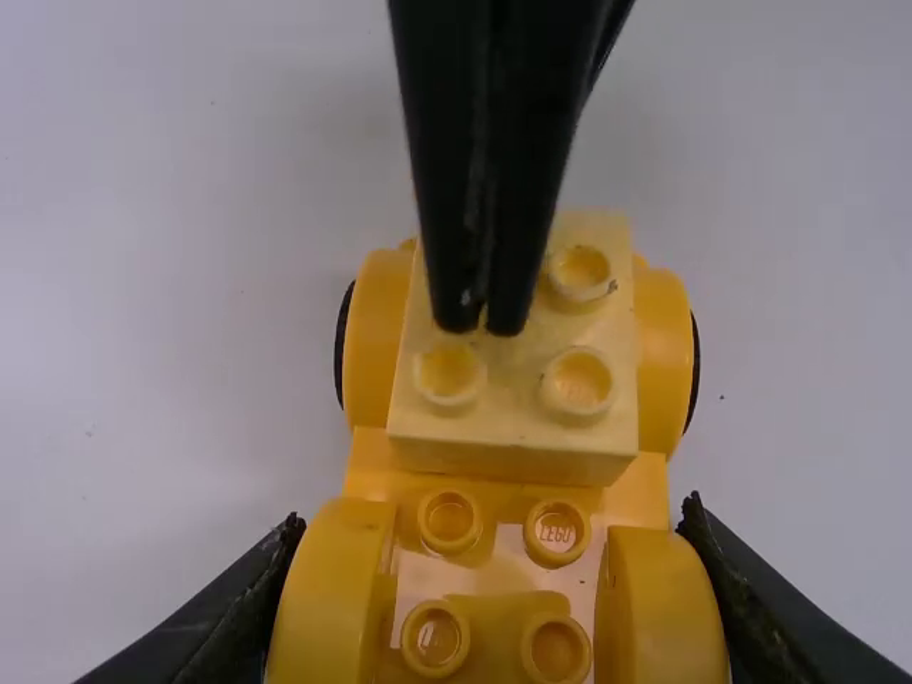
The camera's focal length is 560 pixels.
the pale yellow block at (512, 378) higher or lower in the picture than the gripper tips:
higher
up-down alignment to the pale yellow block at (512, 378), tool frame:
0.036 m up
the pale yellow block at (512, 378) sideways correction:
0.005 m right
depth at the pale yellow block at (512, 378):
0.074 m
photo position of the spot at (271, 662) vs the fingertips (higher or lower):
lower
